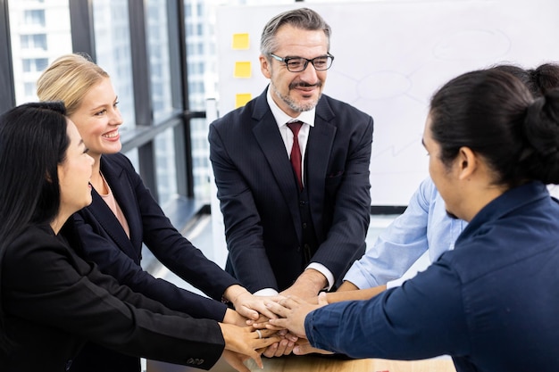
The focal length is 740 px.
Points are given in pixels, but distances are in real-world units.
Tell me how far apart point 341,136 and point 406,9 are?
1772 millimetres

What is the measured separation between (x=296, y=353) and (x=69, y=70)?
1050 millimetres

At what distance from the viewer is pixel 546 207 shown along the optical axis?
135cm

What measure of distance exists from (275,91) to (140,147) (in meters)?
3.37

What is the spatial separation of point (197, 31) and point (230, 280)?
4696 mm

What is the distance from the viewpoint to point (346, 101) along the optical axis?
4.15 meters

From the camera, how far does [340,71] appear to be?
4.17 metres

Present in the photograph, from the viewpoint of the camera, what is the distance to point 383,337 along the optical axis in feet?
4.51

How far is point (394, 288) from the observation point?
1419 millimetres

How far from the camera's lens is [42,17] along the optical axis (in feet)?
14.1

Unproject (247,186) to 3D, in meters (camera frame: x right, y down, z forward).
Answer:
(-0.11, 0.00, 2.60)

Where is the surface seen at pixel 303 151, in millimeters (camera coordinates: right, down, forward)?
(83, -123, 2617)

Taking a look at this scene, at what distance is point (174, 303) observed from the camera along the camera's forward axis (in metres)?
2.13

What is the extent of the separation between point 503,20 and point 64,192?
10.2 feet

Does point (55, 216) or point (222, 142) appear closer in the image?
point (55, 216)

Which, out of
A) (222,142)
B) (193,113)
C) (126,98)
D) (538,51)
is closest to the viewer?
(222,142)

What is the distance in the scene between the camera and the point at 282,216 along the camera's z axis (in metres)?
2.59

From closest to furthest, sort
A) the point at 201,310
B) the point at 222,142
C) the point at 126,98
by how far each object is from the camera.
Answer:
the point at 201,310, the point at 222,142, the point at 126,98

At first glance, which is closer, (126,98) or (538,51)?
(538,51)

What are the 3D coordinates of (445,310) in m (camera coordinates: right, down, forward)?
(0.28, 0.21, 1.27)

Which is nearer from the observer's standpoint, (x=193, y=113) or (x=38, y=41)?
(x=38, y=41)

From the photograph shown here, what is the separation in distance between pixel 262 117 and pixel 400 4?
1.84 m

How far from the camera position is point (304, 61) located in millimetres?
2516
